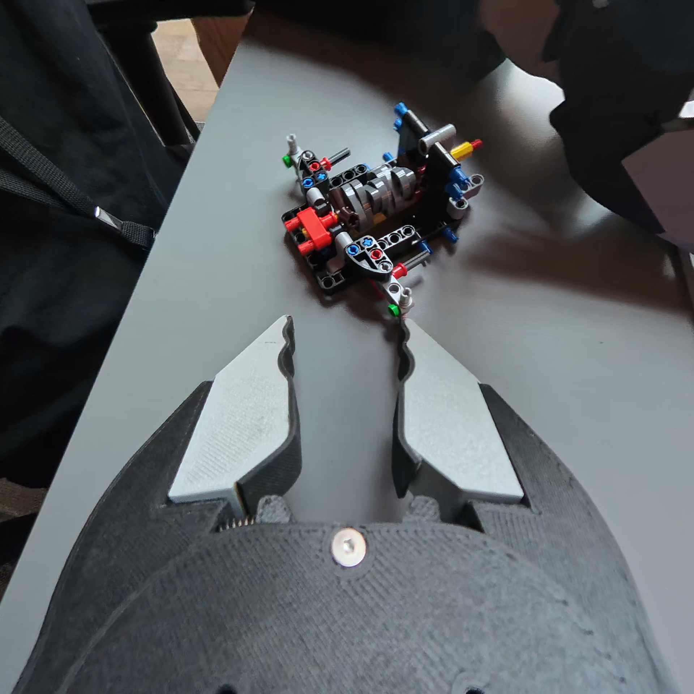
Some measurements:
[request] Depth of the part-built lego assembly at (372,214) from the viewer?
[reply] ~15.3 centimetres.
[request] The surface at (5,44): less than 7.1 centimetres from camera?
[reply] No.
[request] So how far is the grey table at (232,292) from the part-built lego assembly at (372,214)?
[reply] ~9.0 centimetres.
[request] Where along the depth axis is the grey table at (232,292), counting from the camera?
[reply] ~17.0 centimetres.
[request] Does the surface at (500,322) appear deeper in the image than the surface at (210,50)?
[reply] No.
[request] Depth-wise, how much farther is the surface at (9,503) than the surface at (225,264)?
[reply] ~64.0 centimetres.
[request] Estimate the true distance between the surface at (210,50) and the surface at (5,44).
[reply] ~94.9 centimetres.
